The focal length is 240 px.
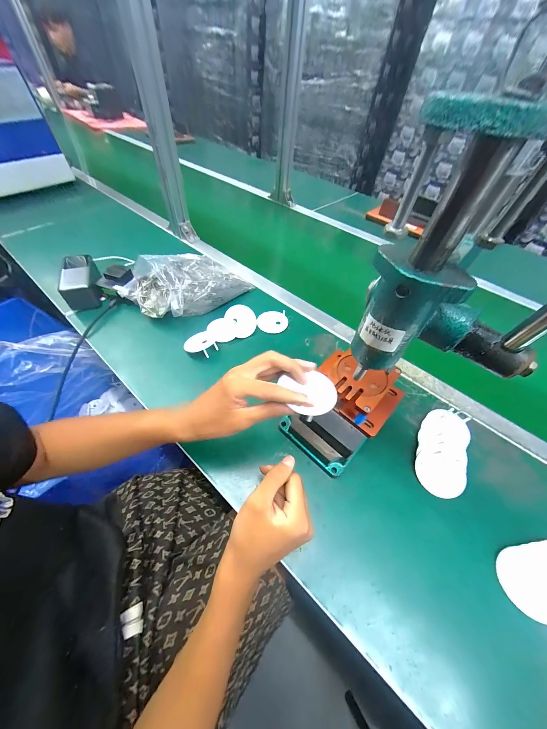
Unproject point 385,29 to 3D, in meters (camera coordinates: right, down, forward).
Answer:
(0.592, -1.775, 1.289)

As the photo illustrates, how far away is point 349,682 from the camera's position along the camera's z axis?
0.704m

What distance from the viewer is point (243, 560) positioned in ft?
0.795

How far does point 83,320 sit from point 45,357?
0.267 meters

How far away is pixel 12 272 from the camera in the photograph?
972 millimetres

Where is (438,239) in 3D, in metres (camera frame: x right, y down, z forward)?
(0.100, -0.076, 0.148)

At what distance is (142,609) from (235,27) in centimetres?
217.0

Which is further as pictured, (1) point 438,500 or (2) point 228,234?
(2) point 228,234

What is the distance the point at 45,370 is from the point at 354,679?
1.219 meters

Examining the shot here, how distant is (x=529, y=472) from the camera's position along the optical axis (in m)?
0.347

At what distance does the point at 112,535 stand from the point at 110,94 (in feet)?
6.320

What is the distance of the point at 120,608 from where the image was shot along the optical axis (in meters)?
0.304

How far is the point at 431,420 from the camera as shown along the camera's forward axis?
372 millimetres

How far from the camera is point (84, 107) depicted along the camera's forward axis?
138.1 cm

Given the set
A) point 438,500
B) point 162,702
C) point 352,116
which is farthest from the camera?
point 352,116

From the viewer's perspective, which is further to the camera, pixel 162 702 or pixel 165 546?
pixel 165 546

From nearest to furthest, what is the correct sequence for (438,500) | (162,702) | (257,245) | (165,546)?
(162,702) → (438,500) → (165,546) → (257,245)

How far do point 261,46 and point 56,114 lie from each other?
3.972ft

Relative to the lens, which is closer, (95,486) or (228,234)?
(95,486)

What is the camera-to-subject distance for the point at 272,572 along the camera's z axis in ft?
1.128

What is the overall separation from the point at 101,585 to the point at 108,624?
0.039 m

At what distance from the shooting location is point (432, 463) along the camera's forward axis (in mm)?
337

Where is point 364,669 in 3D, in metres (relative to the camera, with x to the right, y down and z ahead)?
(0.263, 0.885, 0.706)
